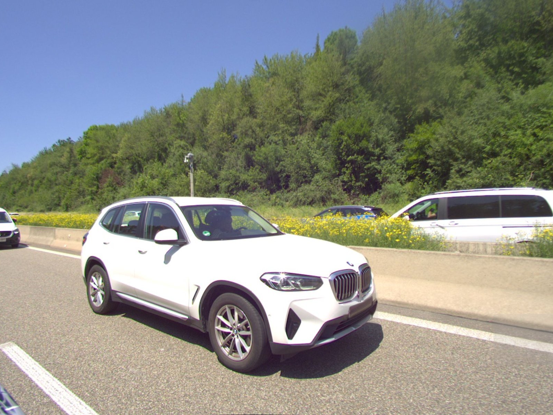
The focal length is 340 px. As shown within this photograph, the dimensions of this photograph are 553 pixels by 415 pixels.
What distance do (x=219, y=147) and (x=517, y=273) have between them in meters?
53.1

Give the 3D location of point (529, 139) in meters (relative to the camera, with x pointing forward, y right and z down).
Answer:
(27.14, 19.05, -4.96)

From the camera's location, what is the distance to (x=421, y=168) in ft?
107

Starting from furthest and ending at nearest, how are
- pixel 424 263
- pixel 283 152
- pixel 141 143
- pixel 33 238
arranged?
pixel 141 143 → pixel 283 152 → pixel 33 238 → pixel 424 263

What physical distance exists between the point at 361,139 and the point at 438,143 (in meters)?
7.54

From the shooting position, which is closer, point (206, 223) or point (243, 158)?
point (206, 223)

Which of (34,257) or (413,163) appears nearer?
(34,257)

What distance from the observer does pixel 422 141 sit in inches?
1213

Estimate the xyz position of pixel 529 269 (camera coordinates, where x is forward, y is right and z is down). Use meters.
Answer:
(4.46, 3.13, 0.75)

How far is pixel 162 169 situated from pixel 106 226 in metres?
58.7

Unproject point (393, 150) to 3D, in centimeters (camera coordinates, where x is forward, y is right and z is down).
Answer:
(3456, 1147, -545)

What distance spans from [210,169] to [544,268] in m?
49.0

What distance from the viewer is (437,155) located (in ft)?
99.2

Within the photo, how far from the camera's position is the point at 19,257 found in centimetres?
1110

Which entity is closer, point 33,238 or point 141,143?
point 33,238

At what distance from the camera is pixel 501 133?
26721 mm

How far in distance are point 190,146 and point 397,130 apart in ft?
120

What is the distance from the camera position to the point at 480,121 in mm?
29052

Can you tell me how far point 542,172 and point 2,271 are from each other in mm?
30960

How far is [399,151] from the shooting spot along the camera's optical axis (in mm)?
36042

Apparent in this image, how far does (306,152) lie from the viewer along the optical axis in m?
41.0

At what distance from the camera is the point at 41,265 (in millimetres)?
9463

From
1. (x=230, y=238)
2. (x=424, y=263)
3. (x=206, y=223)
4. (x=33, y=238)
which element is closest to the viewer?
(x=230, y=238)
